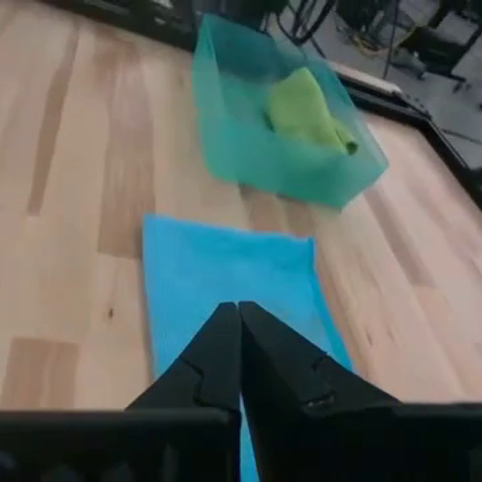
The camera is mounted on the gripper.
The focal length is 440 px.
jaws left of the shallow translucent teal-green plastic basket at pixel (291, 168)? Yes or no?

yes

For the gripper to move toward the lime-green microfiber towel at pixel (303, 119), is the correct image-space direction up or down?

up

are your jaws left of the lime-green microfiber towel at pixel (303, 119)? Yes or no?

yes

